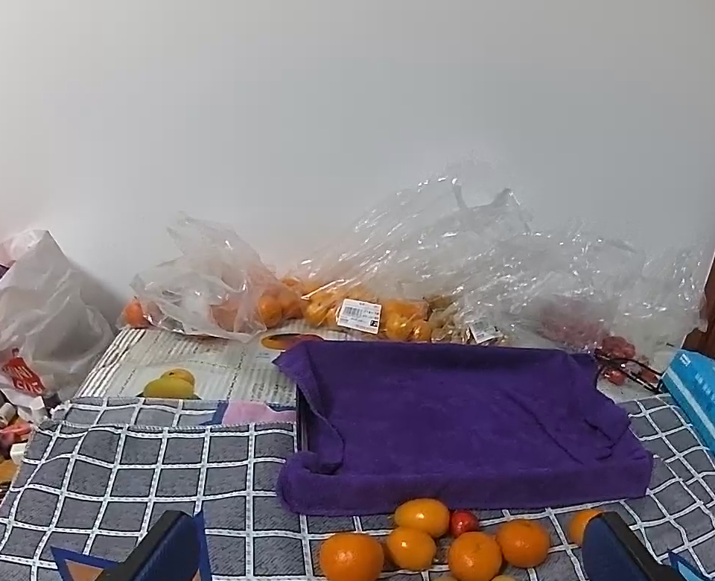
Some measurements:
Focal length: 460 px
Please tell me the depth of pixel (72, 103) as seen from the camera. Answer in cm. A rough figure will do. It's roughly 54 cm from the lens.
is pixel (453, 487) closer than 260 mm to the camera no
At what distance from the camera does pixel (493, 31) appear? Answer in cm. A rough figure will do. Approximately 54 cm.
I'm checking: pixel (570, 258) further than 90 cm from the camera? no
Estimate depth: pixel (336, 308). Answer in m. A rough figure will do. Pixel (336, 308) sits about 0.60 m away.
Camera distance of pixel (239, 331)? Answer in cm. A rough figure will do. 50 cm or so.
